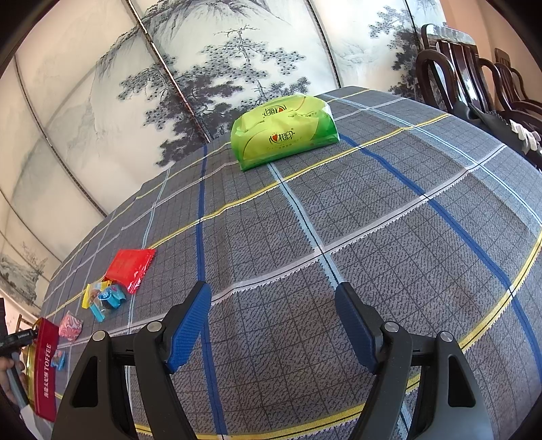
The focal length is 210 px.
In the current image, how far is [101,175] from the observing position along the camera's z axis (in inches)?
20.35

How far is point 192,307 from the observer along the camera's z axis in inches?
3.39

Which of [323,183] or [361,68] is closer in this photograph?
[323,183]

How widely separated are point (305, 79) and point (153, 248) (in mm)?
649

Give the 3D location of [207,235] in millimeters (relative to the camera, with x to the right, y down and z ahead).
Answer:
(-68, 6, 211)

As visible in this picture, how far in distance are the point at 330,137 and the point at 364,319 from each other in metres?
0.221

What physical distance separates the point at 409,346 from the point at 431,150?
217 mm

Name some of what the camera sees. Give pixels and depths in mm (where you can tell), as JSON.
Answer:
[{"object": "red packet", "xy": [130, 264], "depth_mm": 215}, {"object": "pink packet", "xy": [70, 326]}, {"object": "green tissue pack", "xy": [283, 130], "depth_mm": 229}]

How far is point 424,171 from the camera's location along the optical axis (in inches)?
6.16

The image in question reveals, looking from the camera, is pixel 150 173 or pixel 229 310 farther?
pixel 150 173

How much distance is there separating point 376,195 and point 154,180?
1.558 ft

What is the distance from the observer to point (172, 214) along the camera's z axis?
280 millimetres

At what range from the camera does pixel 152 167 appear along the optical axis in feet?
1.869

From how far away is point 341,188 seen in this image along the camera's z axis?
0.183 meters

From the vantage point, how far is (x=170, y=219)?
0.272 metres

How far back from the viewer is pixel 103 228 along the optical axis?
420 millimetres

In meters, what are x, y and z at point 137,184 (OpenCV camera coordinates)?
(-0.458, -0.152, 0.587)

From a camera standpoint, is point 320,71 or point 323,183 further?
point 320,71
